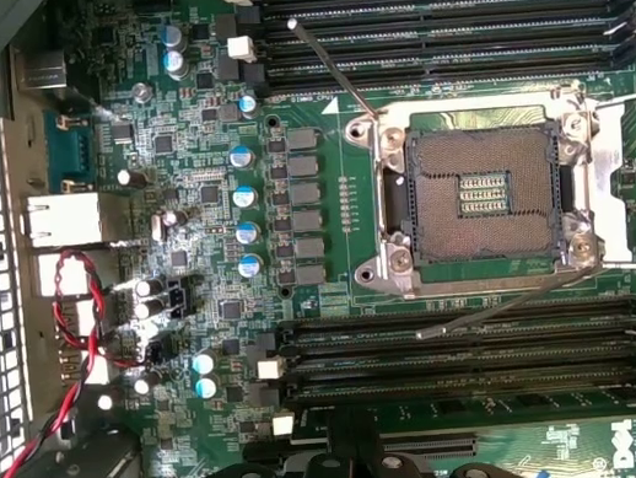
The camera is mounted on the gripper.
Can you tell how far the green stick at (488, 402) is from the camera? Answer in m.
0.178 meters
The green stick at (488, 402) from the surface at (198, 182), distance? Answer in m.
0.138 meters
Depth estimate for the surface at (287, 231), please. Answer in m.
0.190 meters
What's the camera's distance to the surface at (479, 119)? Answer in m.
0.188 meters
What depth does the camera see the surface at (554, 54) at? Answer in m.
0.186 meters
What distance separates the surface at (287, 231) from the surface at (383, 372)? Answer in m.
0.067 meters
What is the distance between the camera and the surface at (198, 182)? Answer in m.
0.190 meters
